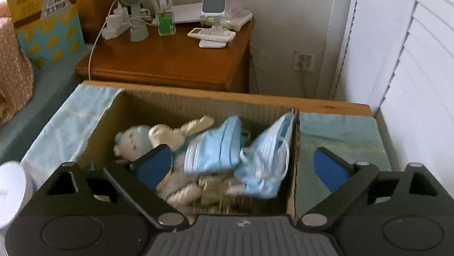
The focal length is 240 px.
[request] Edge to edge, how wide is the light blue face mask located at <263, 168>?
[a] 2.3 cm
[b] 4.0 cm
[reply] [b] 4.0 cm
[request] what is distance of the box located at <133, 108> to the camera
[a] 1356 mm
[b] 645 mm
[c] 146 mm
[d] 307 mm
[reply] [d] 307 mm
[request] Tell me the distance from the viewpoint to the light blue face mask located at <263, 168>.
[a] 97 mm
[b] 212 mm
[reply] [b] 212 mm
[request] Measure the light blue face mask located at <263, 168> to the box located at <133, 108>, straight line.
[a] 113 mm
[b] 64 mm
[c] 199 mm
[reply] [c] 199 mm
